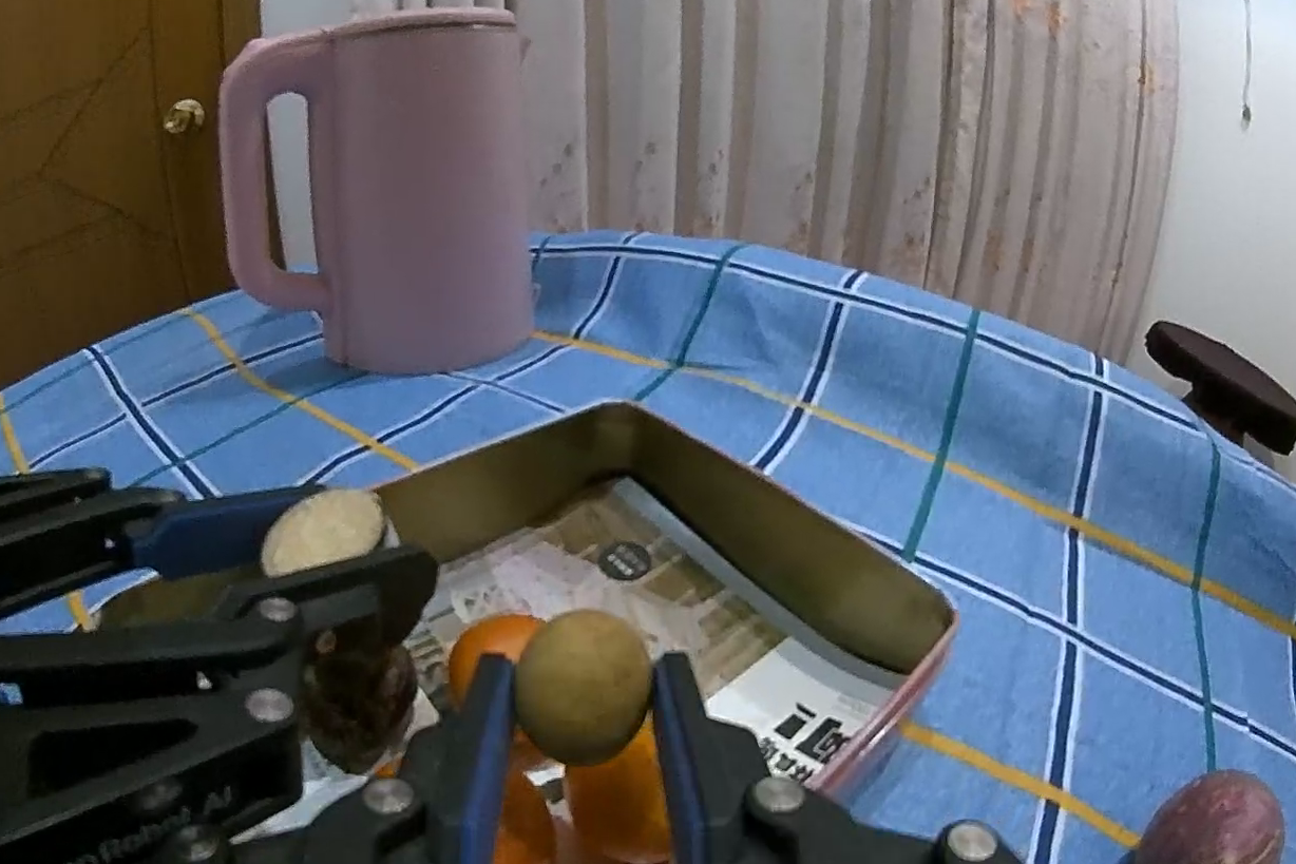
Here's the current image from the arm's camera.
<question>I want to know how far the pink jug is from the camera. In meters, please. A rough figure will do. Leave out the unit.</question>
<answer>0.29</answer>
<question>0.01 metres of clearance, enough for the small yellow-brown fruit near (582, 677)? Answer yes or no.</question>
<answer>no</answer>
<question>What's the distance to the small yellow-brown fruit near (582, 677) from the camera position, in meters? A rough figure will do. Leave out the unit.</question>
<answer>0.11</answer>
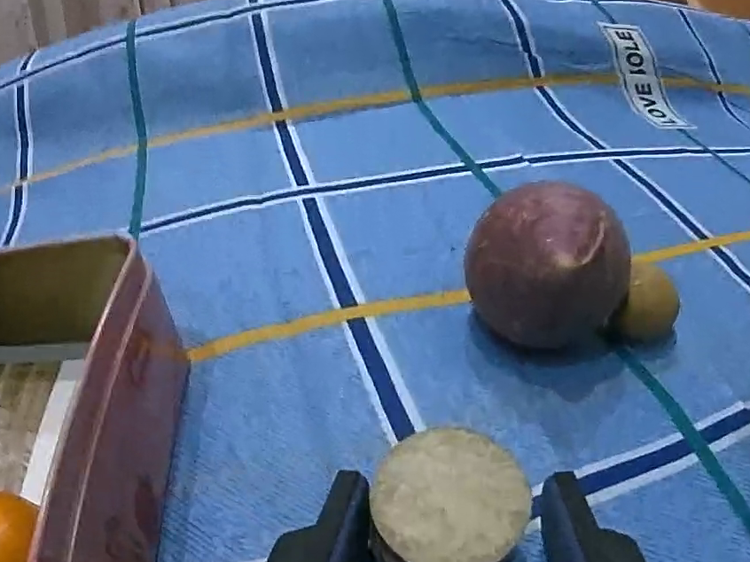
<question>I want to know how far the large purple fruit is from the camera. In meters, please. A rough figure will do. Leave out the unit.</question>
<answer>0.14</answer>
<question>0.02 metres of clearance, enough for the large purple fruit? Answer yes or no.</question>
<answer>no</answer>
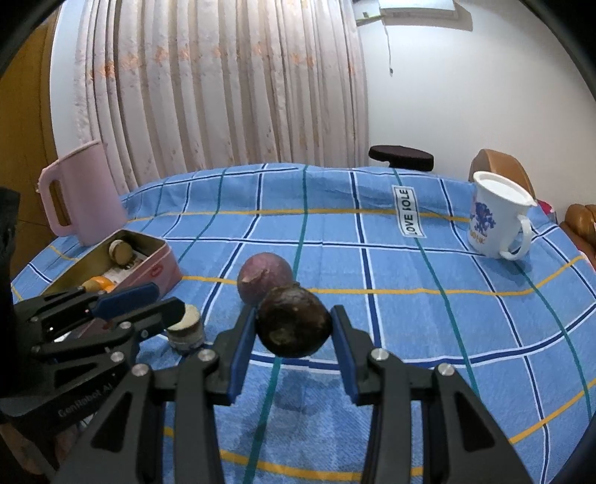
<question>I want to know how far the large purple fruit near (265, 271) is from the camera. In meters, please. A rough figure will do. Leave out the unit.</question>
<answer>0.18</answer>
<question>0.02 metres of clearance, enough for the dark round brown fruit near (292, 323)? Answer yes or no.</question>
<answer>no</answer>
